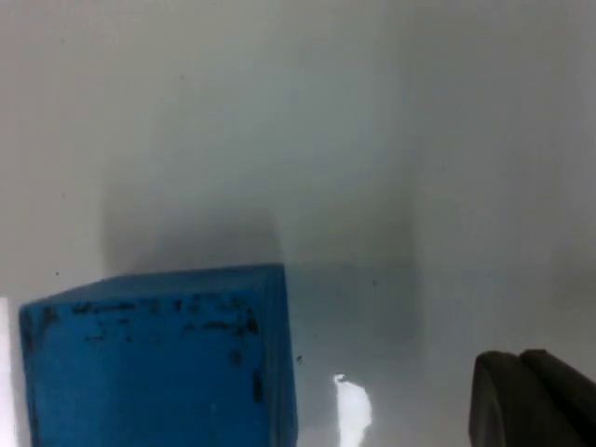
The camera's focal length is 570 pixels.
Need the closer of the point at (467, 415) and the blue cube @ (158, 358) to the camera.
The blue cube @ (158, 358).
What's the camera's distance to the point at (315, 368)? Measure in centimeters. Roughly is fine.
16 cm.
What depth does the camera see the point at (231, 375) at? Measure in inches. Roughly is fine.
4 in.
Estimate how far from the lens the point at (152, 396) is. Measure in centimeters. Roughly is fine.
11 cm.
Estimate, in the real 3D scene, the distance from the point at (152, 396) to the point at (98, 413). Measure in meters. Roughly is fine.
0.01 m.
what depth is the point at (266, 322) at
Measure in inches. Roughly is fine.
5 in.
